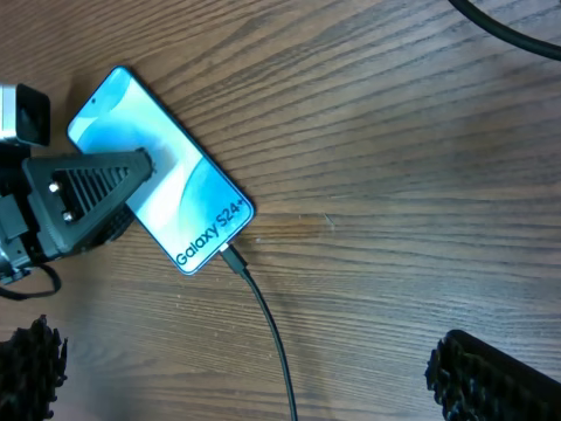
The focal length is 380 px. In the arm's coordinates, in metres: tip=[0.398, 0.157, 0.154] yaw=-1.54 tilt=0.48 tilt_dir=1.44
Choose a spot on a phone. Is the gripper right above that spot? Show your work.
Phone: at (192, 208)
Going straight down, the gripper lands at: (381, 185)
Gap right in the image ≈ -0.139 m
Gap up in the image ≈ -0.038 m
Image right, in the arm's axes = (cos(yaw), sin(yaw)) = (cos(-1.54), sin(-1.54)) = (0.031, -1.000)
Image up, in the arm's axes = (-sin(yaw), cos(yaw)) = (1.000, 0.031)
Move = gap right * image right + gap up * image up = -0.139 * (0.031, -1.000) + (-0.038) * (1.000, 0.031) = (-0.042, 0.138) m
Goal = tip + move = (0.398, 0.157) + (-0.042, 0.138) = (0.356, 0.295) m
Distance to move = sqrt((-0.042)^2 + 0.138^2) = 0.144 m
Lined up (within 0.02 m)? 0.144 >= 0.02, so no
